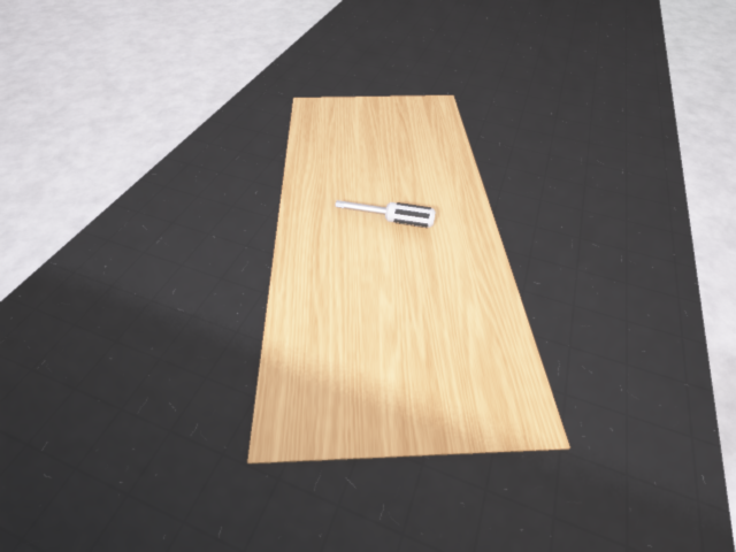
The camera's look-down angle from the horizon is 52 degrees.
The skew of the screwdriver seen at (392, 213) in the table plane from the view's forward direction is 79 degrees.
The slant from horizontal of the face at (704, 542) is 0 degrees.
